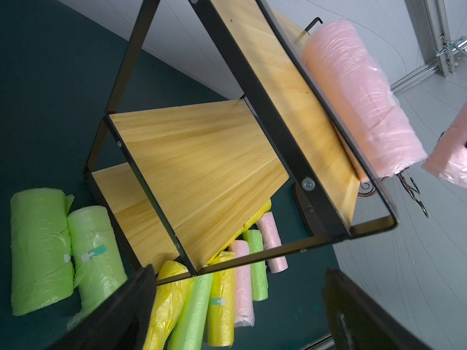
Aligning the TCP with the yellow roll at (172,293) requires a shift to the left.
Along the camera's viewing axis, the lime green roll at (42,265) is 9.0 in out.
In the photo, the lime green roll at (42,265) is found to the left of the gripper.
To be level with the yellow roll at (172,293), the gripper must still advance 5.0 in.
